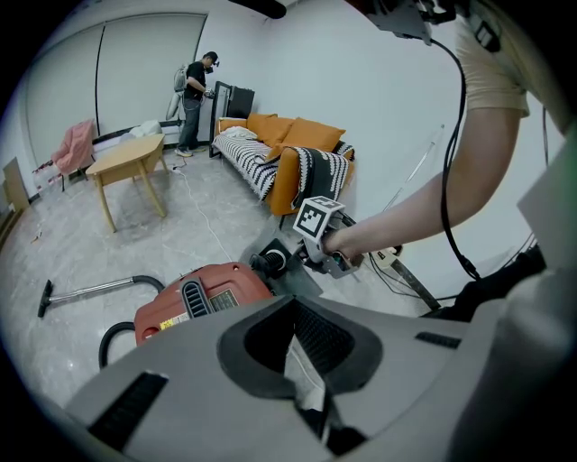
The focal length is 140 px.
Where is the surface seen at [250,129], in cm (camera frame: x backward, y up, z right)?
(-150.7, 131.4, -53.1)

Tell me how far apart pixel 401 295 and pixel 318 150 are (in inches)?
46.75

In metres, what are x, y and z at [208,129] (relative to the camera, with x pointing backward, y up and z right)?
(-1.979, 1.882, -1.535)

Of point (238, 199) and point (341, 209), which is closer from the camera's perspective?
point (341, 209)

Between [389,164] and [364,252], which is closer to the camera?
[364,252]

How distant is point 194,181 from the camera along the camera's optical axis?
1.184 metres

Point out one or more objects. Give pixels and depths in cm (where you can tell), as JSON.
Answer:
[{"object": "person", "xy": [194, 89]}, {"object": "wooden table", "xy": [132, 162]}, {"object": "red vacuum cleaner", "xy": [203, 298], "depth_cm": 15.9}, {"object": "orange sofa", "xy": [289, 153], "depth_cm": 61.7}, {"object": "black ribbed port", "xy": [270, 262], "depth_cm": 32.9}]

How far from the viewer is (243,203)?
1.118m

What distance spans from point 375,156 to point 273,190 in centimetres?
84.2

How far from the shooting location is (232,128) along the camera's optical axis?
130.8 cm

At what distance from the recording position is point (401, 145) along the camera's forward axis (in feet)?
2.350

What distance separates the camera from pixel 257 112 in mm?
1841

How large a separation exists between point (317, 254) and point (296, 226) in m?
0.073

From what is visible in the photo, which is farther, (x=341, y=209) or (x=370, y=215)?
(x=370, y=215)

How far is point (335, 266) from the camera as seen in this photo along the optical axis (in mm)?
257

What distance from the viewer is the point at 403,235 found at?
18.3 centimetres

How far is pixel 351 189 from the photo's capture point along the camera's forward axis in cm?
113.7

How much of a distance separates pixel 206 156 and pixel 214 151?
177mm
